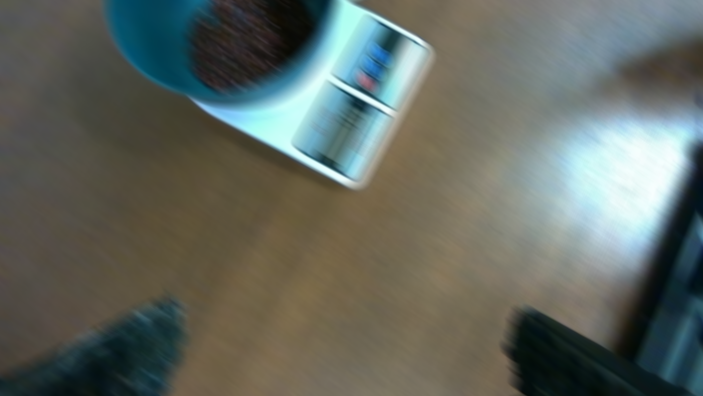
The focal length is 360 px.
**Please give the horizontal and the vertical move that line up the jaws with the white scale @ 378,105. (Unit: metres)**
0.023 to the right and 0.006 up

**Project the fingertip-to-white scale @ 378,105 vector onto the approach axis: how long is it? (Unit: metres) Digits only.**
0.254

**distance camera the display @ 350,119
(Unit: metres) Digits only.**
0.317

